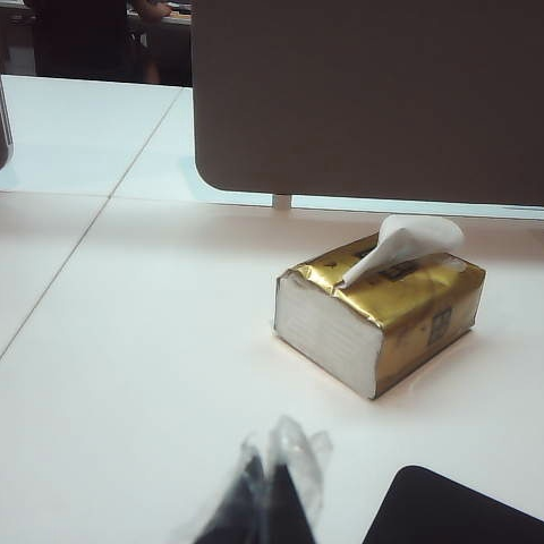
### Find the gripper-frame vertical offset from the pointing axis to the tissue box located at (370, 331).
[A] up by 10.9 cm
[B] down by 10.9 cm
B

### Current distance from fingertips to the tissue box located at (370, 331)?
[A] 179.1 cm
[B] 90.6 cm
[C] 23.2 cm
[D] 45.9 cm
C

